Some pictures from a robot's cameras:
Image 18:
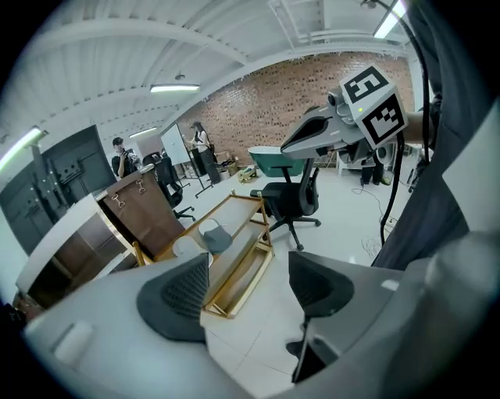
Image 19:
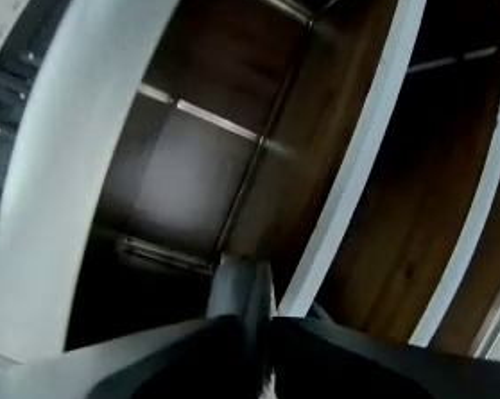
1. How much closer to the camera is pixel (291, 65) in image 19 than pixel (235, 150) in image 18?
2.55 metres.
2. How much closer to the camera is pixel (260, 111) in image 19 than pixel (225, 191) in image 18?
1.88 metres.
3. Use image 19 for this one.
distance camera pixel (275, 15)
Approx. 0.59 metres.
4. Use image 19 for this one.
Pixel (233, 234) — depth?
Approx. 0.66 metres.
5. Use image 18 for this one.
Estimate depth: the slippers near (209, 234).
Approx. 0.49 metres.
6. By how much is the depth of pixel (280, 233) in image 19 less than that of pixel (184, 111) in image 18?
2.81 metres.
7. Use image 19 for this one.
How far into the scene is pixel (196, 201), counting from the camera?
Approx. 0.66 metres.
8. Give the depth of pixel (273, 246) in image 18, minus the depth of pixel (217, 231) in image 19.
0.44 metres.
